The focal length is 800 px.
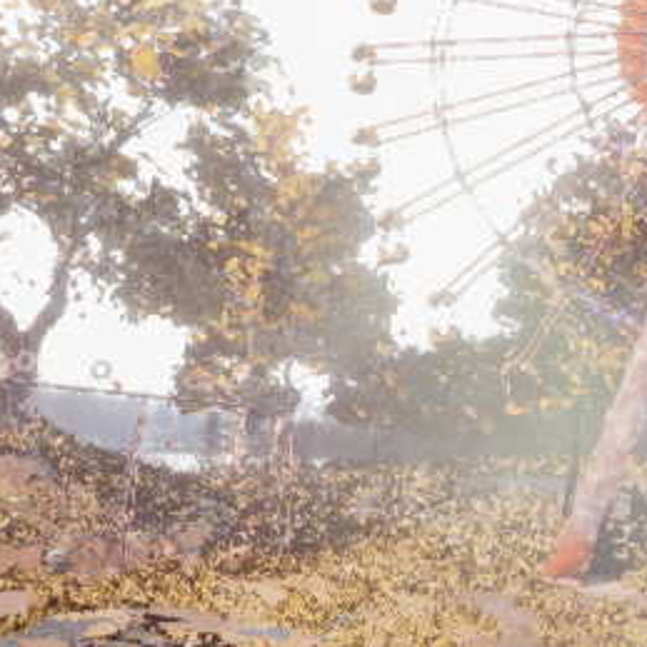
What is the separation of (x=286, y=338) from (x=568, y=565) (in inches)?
1710

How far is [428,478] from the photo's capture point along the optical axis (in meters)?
65.1

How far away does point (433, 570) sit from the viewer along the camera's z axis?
32.7 meters

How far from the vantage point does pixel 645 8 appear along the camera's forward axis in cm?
3973

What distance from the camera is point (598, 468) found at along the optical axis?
33.8m

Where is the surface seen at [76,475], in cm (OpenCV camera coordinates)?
(-1075, 653, 4031)

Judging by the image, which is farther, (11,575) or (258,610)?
(11,575)

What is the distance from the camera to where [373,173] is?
149 ft

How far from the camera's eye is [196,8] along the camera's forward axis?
50.3 metres

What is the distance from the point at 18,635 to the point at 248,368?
50373mm

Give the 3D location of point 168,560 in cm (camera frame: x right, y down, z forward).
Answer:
(-509, 812, 3122)

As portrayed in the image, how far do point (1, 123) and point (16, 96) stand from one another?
45.0 feet

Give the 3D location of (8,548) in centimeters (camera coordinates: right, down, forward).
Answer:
(-1147, 815, 3443)

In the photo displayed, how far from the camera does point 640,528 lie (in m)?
35.0

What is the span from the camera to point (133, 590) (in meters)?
26.0

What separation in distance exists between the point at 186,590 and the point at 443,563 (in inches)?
408

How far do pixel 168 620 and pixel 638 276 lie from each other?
36.7 metres

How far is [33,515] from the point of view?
36456 mm

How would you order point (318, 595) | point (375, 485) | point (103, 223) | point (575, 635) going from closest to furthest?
point (575, 635), point (318, 595), point (103, 223), point (375, 485)

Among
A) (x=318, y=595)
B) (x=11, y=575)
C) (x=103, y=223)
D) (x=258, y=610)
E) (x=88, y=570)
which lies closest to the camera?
(x=258, y=610)

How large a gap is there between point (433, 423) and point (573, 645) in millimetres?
35231

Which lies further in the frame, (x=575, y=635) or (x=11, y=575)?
(x=11, y=575)

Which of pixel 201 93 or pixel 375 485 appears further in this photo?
pixel 375 485
